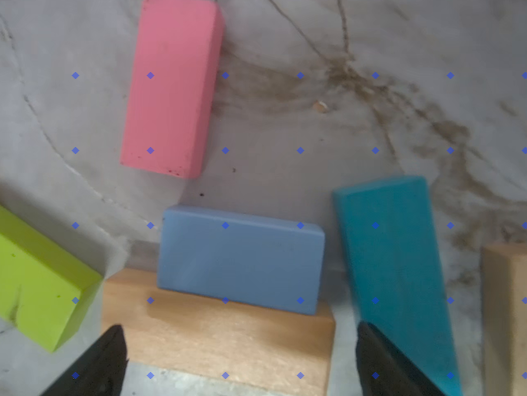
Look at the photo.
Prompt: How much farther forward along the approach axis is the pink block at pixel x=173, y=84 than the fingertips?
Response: 42 millimeters

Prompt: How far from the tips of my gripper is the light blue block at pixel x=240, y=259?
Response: 25 millimeters

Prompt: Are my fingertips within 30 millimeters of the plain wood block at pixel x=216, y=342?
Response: yes

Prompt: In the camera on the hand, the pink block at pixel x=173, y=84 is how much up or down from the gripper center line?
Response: 72 millimeters up

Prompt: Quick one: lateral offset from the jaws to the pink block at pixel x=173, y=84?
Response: 26 millimeters to the left

